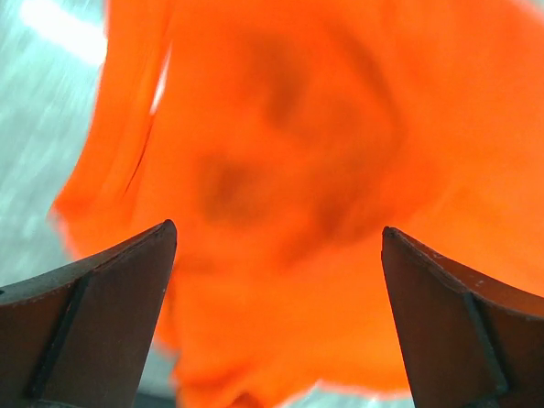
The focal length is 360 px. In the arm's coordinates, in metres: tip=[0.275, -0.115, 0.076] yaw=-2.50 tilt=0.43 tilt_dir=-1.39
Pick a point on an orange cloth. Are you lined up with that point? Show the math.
Orange cloth: at (344, 103)
Spot straight below the gripper: (259, 166)
Offset right in the image: about 0.047 m
Offset up in the image: about 0.035 m
Image right, in the arm's axes = (cos(yaw), sin(yaw)) = (cos(-2.50), sin(-2.50)) = (-0.801, -0.598)
Image up, in the arm's axes = (-sin(yaw), cos(yaw)) = (0.598, -0.801)
Move = offset right * image right + offset up * image up = 0.047 * (-0.801, -0.598) + 0.035 * (0.598, -0.801) = (-0.017, -0.056) m
Goal = tip + move = (0.275, -0.115) + (-0.017, -0.056) = (0.258, -0.171) m
Distance to move = sqrt((-0.017)^2 + (-0.056)^2) = 0.059 m
Lined up (within 0.02 m)? 0.059 >= 0.02, so no
